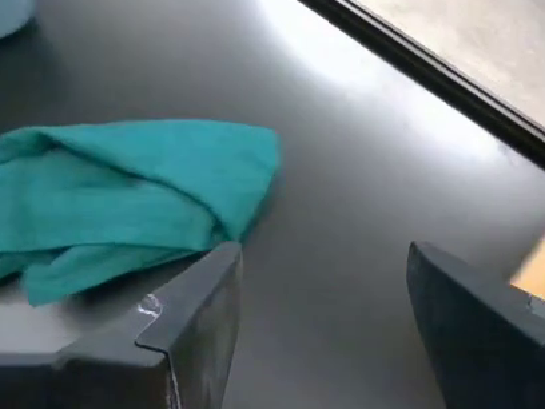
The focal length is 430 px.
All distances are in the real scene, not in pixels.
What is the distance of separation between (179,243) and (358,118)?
0.763 feet

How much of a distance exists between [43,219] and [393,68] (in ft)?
1.25

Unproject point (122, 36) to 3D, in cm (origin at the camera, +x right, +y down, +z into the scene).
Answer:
(-15.6, -17.4, 45.4)

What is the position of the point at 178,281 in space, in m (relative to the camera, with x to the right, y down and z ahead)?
(-0.018, 0.015, 0.084)

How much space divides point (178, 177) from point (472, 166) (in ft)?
0.96

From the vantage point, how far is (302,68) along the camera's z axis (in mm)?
465

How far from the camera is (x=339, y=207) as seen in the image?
387mm

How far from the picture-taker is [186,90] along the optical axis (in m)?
0.43

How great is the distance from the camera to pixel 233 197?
34.0cm

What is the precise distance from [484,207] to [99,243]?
33.7cm

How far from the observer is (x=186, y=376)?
0.07m

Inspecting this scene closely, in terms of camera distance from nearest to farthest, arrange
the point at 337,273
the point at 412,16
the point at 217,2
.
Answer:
the point at 337,273
the point at 217,2
the point at 412,16

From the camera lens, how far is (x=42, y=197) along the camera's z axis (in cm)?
30.2

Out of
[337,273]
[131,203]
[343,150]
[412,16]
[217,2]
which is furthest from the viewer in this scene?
[412,16]

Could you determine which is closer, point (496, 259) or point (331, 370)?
point (331, 370)

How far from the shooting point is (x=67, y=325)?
31.5 cm

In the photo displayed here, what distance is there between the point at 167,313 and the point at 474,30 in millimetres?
2224

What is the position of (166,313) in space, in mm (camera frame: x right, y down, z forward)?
(-17, 17, 71)

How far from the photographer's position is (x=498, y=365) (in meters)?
0.07

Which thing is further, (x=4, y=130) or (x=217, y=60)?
(x=217, y=60)

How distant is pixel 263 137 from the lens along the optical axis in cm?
37.7

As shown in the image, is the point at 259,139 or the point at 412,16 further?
the point at 412,16

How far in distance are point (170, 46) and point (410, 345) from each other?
370 mm
